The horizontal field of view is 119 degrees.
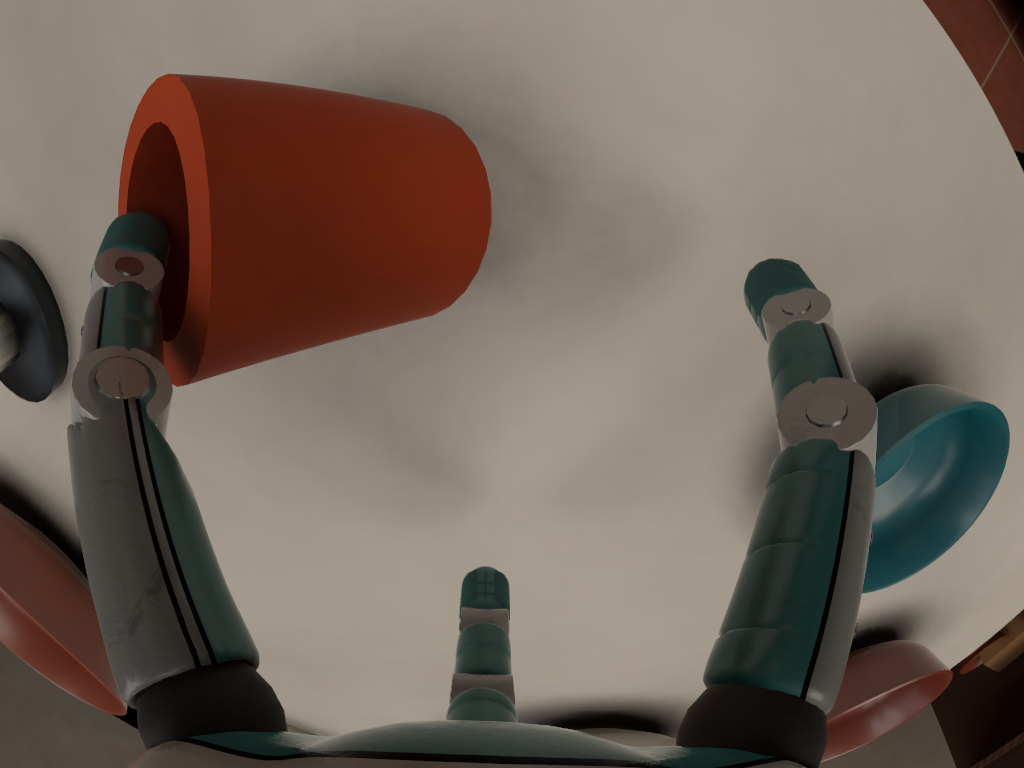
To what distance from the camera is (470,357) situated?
192 mm

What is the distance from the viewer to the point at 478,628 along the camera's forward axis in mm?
146

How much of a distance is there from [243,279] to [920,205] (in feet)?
0.78

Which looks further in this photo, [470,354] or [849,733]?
[849,733]

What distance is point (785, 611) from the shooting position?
0.05 metres

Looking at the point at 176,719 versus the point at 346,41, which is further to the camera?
the point at 346,41

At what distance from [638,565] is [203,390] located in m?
0.24

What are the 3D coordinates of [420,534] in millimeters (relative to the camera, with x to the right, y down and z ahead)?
(-47, 78, 244)

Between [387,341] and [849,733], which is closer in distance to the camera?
[387,341]

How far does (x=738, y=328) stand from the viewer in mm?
181

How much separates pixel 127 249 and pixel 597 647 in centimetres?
33.4

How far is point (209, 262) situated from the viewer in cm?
6.8

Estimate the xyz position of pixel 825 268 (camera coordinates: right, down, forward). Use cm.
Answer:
(12.6, -4.6, 16.6)

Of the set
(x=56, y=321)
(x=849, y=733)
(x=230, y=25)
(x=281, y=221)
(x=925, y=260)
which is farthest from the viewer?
(x=849, y=733)

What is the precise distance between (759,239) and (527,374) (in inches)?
4.13

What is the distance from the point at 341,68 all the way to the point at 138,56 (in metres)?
0.10

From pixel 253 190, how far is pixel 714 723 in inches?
3.95

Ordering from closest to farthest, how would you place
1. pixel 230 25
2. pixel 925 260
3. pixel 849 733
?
pixel 230 25 → pixel 925 260 → pixel 849 733

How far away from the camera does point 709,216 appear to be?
0.525ft

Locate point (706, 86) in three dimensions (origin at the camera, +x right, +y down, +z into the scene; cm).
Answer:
(6.6, -10.1, 13.7)

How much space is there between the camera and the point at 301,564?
0.26m

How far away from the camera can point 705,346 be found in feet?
0.61

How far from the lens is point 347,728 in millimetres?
416
